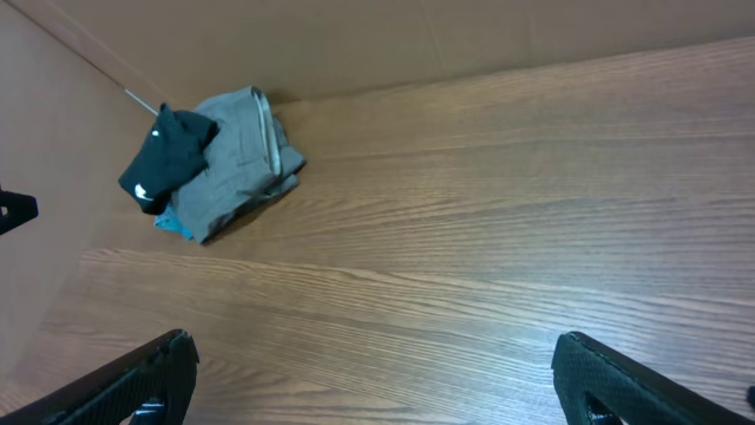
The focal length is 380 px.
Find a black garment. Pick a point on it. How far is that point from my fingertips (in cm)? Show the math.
Where the fingertips would meet: pixel (373, 351), depth ≈ 9.5 cm
Black garment: pixel (169, 161), depth ≈ 66.6 cm
Ahead = object depth - fingertip depth = 66.6 - 9.5 = 57.1 cm
Right of the fingertips ≈ -35.8 cm
Down from the fingertips ≈ -12.2 cm
Distance = sqrt(ahead^2 + right^2 + down^2) = sqrt(57.1^2 + (-35.8)^2 + (-12.2)^2) = 68.5 cm
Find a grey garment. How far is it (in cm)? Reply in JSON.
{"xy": [253, 158], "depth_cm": 67.2}
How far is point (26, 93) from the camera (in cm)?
77.4
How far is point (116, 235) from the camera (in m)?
0.85
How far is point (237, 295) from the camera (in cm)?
63.0
